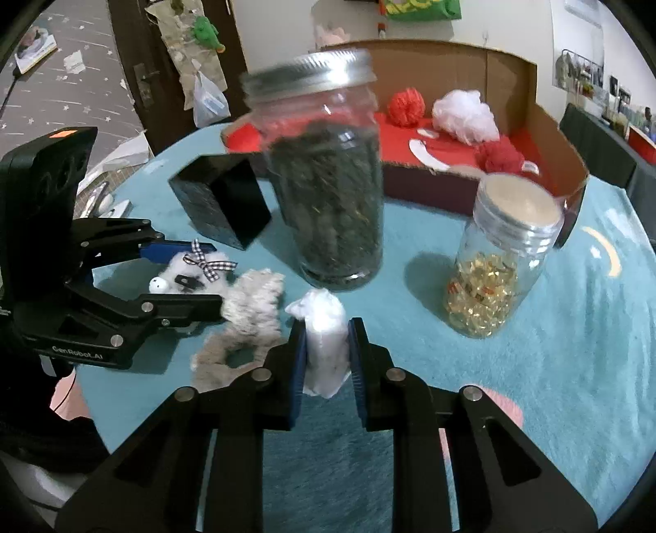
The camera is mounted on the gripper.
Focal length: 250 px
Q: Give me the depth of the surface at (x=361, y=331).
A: 101 mm.
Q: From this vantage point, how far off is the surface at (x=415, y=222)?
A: 188 mm.
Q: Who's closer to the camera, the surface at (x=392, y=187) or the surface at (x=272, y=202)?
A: The surface at (x=392, y=187).
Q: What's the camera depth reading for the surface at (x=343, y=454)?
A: 92 mm.
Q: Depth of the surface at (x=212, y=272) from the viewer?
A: 150 mm.
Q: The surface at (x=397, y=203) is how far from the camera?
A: 206 mm.
